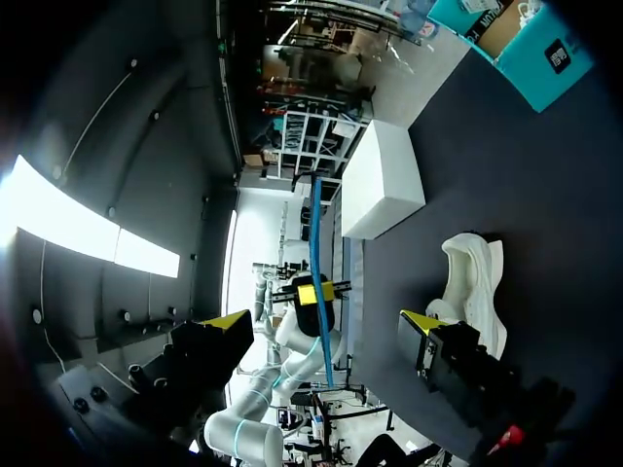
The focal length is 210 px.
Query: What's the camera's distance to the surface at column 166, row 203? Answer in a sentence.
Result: The estimated depth of the surface at column 166, row 203 from the camera is 9.1 feet.
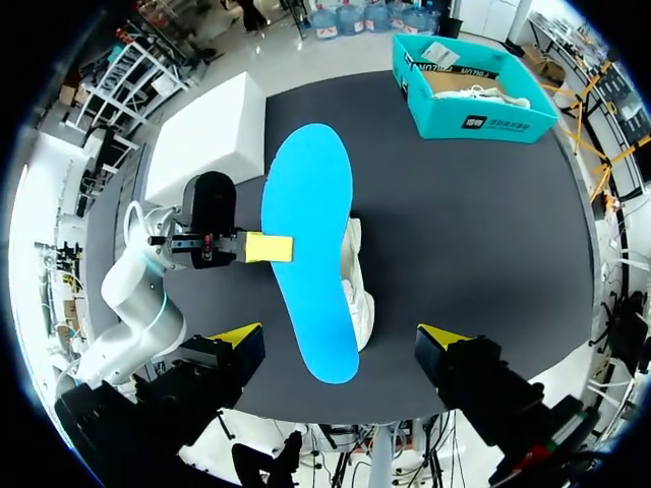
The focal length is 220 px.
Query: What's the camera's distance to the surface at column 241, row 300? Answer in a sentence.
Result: The estimated depth of the surface at column 241, row 300 from the camera is 1.6 feet.
